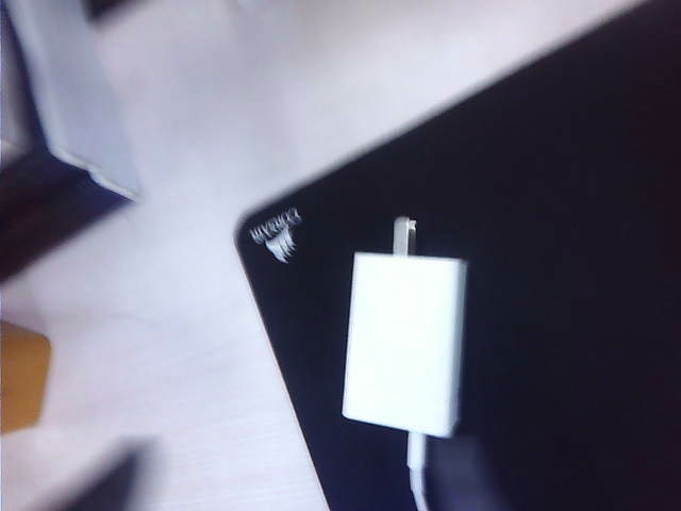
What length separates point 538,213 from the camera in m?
0.214

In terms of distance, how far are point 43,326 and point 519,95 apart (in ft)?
1.053

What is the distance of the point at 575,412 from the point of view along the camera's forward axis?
0.201 meters

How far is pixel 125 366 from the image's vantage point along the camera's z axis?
294 mm

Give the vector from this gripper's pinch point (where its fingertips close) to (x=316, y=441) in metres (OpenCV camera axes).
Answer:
(-0.006, 0.056, 0.146)

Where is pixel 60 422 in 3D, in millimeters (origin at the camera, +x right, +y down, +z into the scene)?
(-183, 107, 310)

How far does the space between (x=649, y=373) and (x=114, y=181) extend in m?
0.278

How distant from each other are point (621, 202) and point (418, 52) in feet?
0.393

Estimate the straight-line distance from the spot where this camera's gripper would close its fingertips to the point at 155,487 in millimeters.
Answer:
28

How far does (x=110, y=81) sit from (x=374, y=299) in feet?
0.765

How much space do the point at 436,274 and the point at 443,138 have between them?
7.5cm

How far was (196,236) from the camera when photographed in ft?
0.930

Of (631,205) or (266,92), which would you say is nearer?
(631,205)

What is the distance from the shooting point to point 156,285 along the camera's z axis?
291mm

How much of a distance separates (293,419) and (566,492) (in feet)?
0.424

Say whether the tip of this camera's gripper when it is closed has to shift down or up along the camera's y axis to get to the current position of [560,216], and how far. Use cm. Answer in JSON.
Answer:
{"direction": "up", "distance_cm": 5.3}

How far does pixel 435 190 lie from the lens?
0.762 feet

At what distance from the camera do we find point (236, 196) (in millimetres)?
276

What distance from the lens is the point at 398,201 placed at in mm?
238

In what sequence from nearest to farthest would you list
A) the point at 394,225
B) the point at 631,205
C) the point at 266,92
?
the point at 631,205, the point at 394,225, the point at 266,92

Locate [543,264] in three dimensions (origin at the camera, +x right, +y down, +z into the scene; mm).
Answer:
(86, 5, 211)

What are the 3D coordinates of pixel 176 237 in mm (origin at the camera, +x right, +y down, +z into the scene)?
(-102, -10, 289)

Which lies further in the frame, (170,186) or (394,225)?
(170,186)

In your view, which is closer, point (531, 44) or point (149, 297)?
point (531, 44)

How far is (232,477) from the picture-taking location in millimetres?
261

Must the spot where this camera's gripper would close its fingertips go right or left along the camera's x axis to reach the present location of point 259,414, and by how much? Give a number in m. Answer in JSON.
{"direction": "left", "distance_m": 0.038}

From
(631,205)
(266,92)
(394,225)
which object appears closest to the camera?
(631,205)
